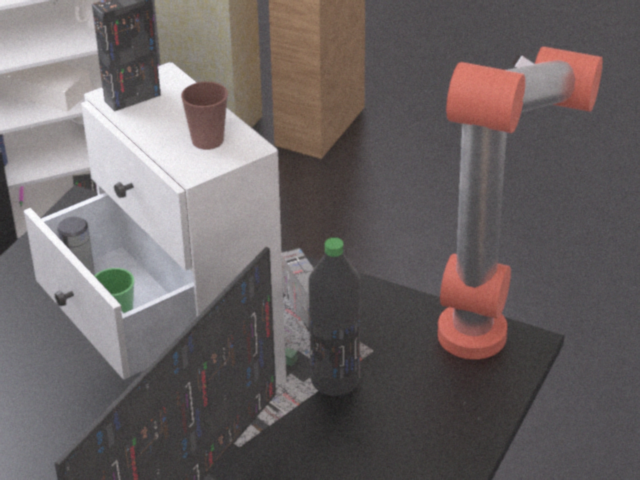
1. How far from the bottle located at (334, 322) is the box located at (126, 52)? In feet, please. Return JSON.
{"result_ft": 1.9}
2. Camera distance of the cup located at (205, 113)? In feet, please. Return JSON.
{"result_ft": 7.4}
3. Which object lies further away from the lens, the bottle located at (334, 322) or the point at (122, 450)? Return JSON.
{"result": "bottle located at (334, 322)"}
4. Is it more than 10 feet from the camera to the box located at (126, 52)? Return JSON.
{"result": false}
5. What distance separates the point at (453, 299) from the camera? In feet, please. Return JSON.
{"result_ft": 8.5}
